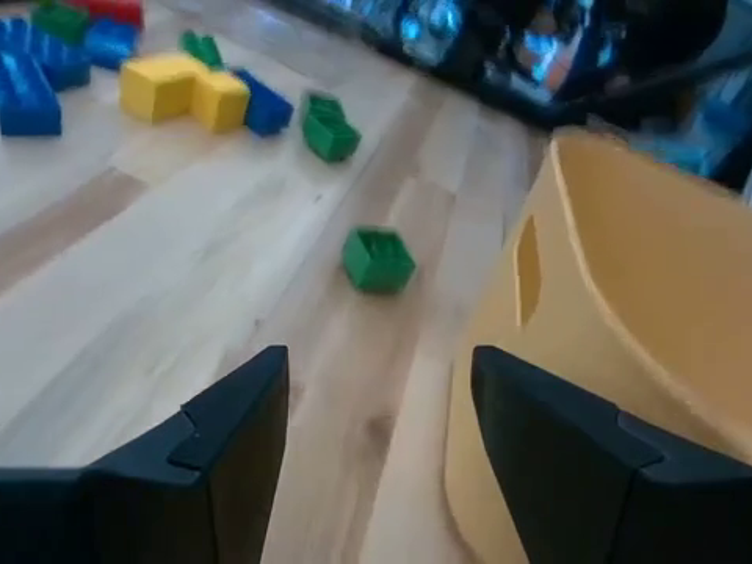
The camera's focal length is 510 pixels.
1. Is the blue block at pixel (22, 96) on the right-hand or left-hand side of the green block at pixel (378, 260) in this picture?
left
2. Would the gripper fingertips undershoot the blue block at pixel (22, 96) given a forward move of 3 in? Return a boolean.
true
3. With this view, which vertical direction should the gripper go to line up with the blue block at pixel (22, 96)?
up
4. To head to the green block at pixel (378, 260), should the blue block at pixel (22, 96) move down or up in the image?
down
